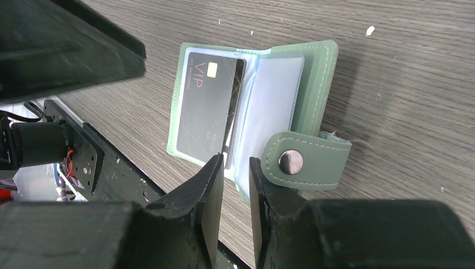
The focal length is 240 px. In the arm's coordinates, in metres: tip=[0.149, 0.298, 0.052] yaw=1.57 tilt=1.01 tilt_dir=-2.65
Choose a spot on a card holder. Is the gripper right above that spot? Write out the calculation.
Card holder: pixel (287, 74)
Spot straight below the gripper: (248, 160)
Offset right in the image ≈ 0.037 m
Offset up in the image ≈ 0.050 m
Image right, in the arm's axes = (cos(yaw), sin(yaw)) = (cos(1.57), sin(1.57)) = (0.001, 1.000)
Image up, in the arm's axes = (-sin(yaw), cos(yaw)) = (-1.000, 0.001)
Move = offset right × image right + offset up × image up = 0.037 × (0.001, 1.000) + 0.050 × (-1.000, 0.001) = (-0.050, 0.037) m
Goal = tip + move = (0.149, 0.298) + (-0.050, 0.037) = (0.099, 0.335) m
Length of the move = √((-0.050)² + 0.037²) = 0.062 m
Lined up (within 0.02 m)? 0.062 ≥ 0.02, so no
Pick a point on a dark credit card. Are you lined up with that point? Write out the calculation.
Dark credit card: pixel (210, 75)
Spot straight below the gripper: (248, 160)
Offset right in the image ≈ -0.041 m
Offset up in the image ≈ 0.062 m
Image right, in the arm's axes = (cos(yaw), sin(yaw)) = (cos(1.57), sin(1.57)) = (0.001, 1.000)
Image up, in the arm's axes = (-sin(yaw), cos(yaw)) = (-1.000, 0.001)
Move = offset right × image right + offset up × image up = -0.041 × (0.001, 1.000) + 0.062 × (-1.000, 0.001) = (-0.062, -0.041) m
Goal = tip + move = (0.149, 0.298) + (-0.062, -0.041) = (0.087, 0.257) m
Length of the move = √((-0.062)² + (-0.041)²) = 0.074 m
Lined up (within 0.02 m)? 0.074 ≥ 0.02, so no
